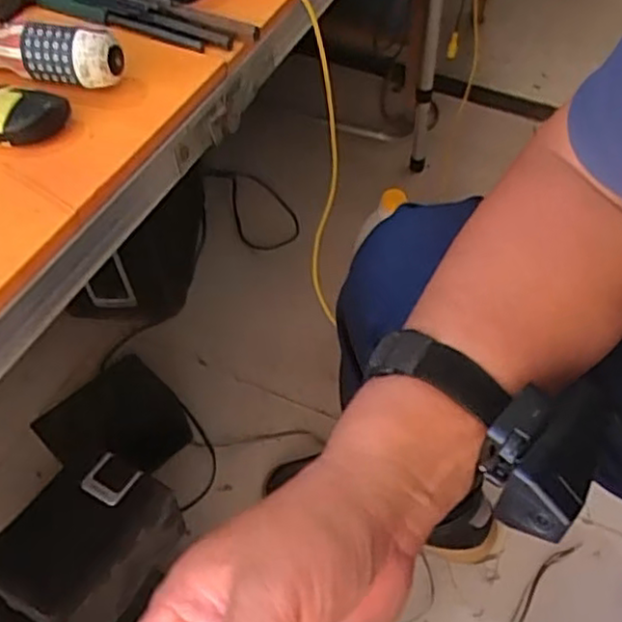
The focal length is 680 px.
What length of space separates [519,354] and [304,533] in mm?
126

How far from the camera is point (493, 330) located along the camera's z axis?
0.976ft

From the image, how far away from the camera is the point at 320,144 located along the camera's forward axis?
1.233m

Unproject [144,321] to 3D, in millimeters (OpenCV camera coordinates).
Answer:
(-233, 18, 986)

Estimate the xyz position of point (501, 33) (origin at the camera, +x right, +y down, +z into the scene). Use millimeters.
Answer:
(375, -536, 1340)

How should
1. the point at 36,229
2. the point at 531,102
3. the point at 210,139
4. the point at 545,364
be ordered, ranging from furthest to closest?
the point at 531,102 → the point at 210,139 → the point at 36,229 → the point at 545,364

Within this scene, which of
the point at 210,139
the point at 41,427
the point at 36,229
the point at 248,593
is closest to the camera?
the point at 248,593

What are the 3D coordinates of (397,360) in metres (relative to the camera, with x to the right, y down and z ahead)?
(0.039, 0.022, 0.297)

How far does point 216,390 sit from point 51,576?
39.1 centimetres

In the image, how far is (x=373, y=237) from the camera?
0.427 meters

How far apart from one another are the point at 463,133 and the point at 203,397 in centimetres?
63.1

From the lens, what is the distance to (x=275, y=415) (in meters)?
0.926

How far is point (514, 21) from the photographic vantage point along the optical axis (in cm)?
135.8

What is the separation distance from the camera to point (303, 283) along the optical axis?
3.550ft

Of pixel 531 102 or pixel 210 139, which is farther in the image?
pixel 531 102

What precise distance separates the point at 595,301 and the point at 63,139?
0.968ft

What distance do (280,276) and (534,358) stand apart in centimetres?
80.3

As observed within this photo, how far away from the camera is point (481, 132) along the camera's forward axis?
46.59 inches

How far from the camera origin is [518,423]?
0.893 ft

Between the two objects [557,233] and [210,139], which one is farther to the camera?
[210,139]

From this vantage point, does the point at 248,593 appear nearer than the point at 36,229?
Yes

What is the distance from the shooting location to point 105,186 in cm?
37.9

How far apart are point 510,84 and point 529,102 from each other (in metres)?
0.054
